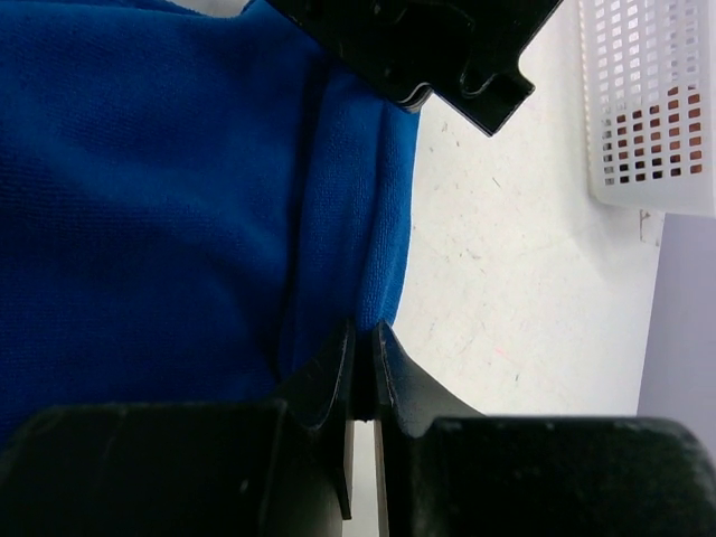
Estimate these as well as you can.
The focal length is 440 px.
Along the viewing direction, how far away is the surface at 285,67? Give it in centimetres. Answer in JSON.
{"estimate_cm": 17.4}
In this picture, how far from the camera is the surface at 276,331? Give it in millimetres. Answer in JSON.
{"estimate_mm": 172}
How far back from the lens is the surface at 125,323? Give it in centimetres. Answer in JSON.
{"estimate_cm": 14.4}
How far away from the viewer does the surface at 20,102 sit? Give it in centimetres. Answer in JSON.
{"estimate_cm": 12.2}
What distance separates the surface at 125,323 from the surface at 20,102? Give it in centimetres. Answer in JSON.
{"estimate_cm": 7.0}
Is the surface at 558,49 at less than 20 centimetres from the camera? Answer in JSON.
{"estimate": false}
